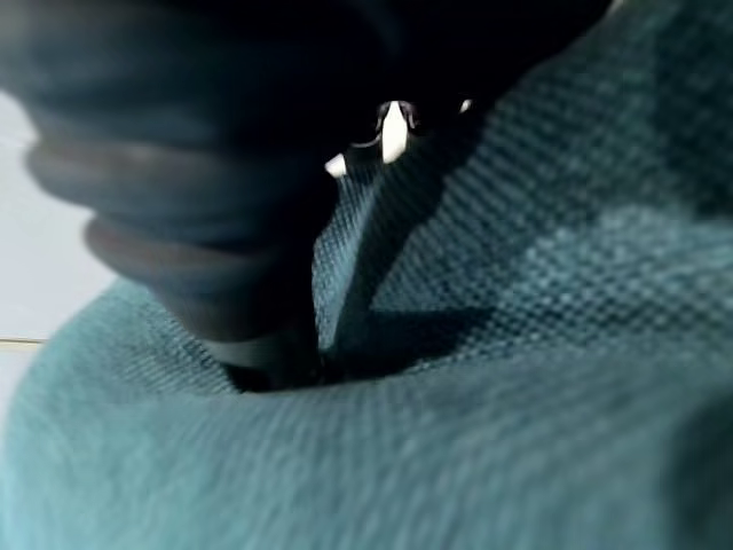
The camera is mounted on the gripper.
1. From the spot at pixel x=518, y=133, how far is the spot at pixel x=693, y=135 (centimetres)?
~2.3 centimetres
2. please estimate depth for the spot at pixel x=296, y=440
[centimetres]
~5.3 centimetres
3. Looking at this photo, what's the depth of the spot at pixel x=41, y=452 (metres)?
~0.075 metres
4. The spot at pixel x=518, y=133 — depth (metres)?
~0.061 metres
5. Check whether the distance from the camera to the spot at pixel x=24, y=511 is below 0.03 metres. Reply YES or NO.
NO
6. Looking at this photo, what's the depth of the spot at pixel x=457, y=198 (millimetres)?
~71 millimetres
